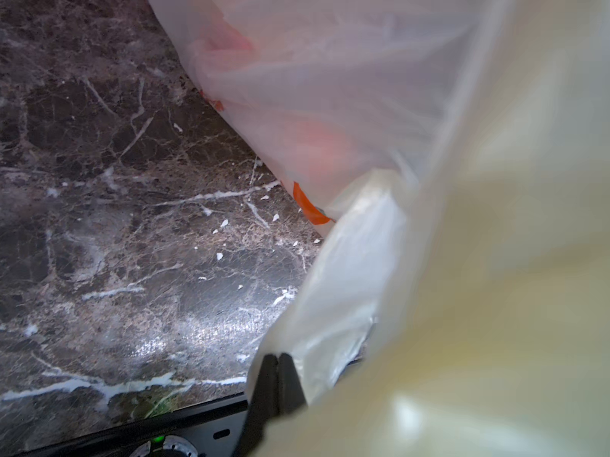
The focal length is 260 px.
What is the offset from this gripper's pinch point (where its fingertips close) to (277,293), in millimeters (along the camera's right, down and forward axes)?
(-20, 16, 175)

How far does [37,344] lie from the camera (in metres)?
0.184

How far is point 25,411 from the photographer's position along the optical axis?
18.2 centimetres

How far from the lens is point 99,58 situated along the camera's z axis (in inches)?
7.89

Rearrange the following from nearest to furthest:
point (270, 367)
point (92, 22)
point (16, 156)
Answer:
point (270, 367) → point (16, 156) → point (92, 22)

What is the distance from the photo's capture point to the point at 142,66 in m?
0.215

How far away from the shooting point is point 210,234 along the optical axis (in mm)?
242

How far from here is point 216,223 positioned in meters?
0.244

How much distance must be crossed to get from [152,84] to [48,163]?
106 mm

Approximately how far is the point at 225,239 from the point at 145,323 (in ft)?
0.325

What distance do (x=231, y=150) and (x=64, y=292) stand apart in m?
0.184

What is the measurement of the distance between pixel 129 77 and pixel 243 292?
0.704 feet

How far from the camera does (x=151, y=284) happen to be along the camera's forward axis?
0.220 m

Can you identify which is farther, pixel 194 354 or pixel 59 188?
pixel 194 354

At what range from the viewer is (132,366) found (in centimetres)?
21.4

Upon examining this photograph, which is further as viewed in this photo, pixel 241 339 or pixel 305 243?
pixel 305 243

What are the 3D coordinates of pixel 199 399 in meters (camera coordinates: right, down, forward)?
(-0.101, 0.152, 0.238)

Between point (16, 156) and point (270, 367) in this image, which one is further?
point (16, 156)

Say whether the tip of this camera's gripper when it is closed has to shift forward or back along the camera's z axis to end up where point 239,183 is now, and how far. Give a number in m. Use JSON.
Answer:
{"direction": "forward", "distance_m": 0.157}

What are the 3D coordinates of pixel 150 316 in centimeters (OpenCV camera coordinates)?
(-14.0, 7.4, 22.0)

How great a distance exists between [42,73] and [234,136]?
0.160 meters

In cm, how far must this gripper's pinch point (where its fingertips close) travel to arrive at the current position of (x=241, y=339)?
17.7

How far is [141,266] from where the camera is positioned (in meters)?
0.216

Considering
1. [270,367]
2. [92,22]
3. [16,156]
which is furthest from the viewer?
[92,22]

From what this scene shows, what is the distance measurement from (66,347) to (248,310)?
0.499 feet

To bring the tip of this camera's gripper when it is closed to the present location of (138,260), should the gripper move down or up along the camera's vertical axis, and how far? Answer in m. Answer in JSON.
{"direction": "up", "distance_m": 0.021}

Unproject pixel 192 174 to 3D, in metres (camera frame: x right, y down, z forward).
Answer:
(-0.108, -0.049, 0.234)
